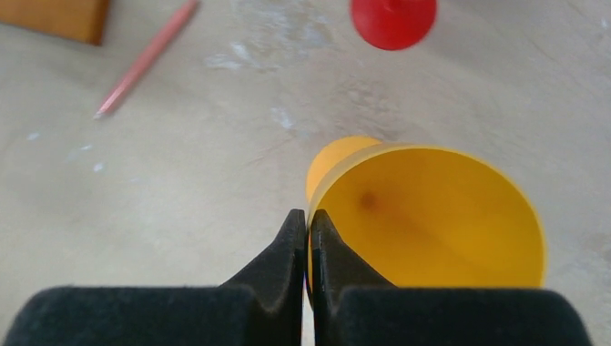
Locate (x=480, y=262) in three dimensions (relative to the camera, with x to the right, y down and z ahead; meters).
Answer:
(0.068, 0.035, 0.151)

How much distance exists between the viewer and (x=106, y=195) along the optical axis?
1.233 feet

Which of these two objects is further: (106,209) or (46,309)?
(106,209)

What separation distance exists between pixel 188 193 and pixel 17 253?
184 millimetres

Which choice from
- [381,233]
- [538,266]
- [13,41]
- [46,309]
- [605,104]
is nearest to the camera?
[46,309]

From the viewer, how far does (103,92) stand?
370mm

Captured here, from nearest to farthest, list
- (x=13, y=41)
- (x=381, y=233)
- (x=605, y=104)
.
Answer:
(x=381, y=233) → (x=605, y=104) → (x=13, y=41)

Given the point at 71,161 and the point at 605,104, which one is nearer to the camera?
the point at 605,104

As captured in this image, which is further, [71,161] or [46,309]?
[71,161]

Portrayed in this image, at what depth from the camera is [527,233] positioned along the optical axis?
13.5 centimetres

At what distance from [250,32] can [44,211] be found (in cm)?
26.2

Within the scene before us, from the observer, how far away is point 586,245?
1.107 ft

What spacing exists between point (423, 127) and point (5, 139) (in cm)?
39.5

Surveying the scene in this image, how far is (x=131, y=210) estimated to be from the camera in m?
0.374

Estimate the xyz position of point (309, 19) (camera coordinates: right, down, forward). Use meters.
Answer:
(0.003, -0.135, 0.349)

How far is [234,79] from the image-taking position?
358 millimetres

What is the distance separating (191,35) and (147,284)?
0.776ft

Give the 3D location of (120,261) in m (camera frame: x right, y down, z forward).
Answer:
(-0.176, 0.085, 0.378)

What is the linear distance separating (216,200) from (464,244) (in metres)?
0.255

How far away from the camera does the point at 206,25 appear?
35.8cm

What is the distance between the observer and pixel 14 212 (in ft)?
1.266

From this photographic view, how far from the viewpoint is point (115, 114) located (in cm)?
37.0

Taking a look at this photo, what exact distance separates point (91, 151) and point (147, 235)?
0.095m
